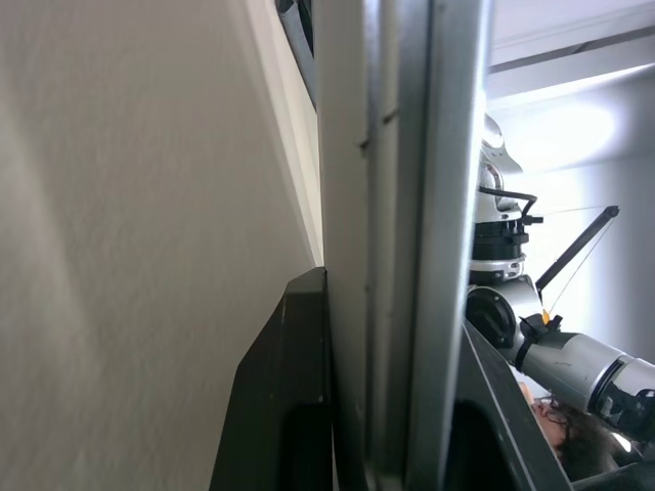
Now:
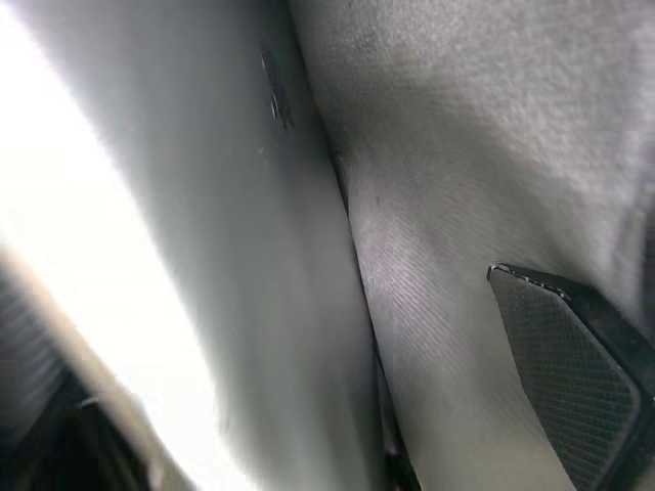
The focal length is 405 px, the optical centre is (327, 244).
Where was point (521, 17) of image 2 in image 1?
out of view
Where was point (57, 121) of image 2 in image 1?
out of view
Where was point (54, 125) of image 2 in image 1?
out of view
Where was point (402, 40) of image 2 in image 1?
out of view
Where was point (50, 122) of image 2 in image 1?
out of view
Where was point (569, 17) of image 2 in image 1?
out of view
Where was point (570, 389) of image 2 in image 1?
on the gripper
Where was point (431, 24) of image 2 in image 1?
out of view
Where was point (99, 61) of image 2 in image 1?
out of view
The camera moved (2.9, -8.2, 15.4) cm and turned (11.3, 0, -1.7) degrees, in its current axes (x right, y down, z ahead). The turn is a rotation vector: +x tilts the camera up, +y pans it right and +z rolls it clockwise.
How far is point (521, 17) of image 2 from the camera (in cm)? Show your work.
Match in image 1: out of view, so can't triangulate
Depth by eye ≈ 6.6 cm
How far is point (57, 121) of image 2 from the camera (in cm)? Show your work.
Match in image 1: out of view, so can't triangulate
Depth by eye ≈ 7.5 cm
